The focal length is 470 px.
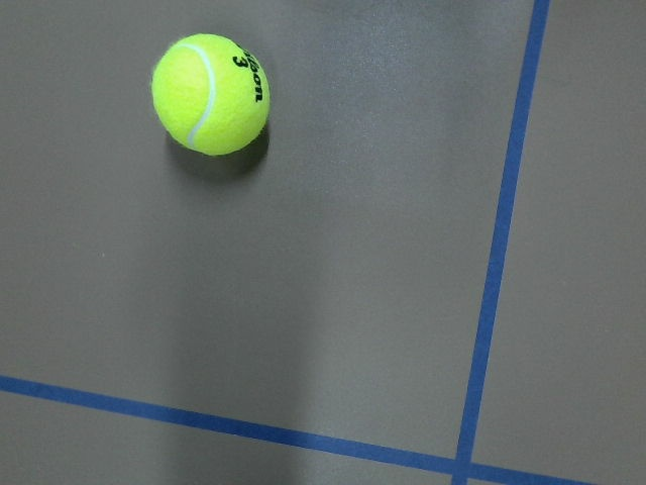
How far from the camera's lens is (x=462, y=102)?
1.017ft

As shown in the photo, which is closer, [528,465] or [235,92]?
[235,92]

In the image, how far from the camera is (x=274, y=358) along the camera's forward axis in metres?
0.308

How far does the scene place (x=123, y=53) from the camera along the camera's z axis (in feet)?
1.043

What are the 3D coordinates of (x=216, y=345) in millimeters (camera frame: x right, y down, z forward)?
(-71, 69, 310)

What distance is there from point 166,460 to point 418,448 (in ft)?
0.546

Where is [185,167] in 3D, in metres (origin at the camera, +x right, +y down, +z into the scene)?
(-0.093, -0.050, 0.314)

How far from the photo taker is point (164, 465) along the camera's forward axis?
1.010 ft

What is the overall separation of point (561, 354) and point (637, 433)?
2.79 inches

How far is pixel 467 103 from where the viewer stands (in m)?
0.310

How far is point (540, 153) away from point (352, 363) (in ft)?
0.610

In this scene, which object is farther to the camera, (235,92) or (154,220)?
(154,220)

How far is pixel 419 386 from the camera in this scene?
0.305m

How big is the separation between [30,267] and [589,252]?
0.373 meters

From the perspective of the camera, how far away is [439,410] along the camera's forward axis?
304 mm

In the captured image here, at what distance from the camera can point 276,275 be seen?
310 mm

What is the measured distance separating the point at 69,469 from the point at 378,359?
0.219m

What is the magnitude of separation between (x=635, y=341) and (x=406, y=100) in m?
0.217

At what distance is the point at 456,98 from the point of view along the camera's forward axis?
12.21 inches

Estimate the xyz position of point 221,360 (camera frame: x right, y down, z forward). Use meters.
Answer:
(-0.067, 0.079, 0.309)

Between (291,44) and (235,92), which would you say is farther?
(291,44)
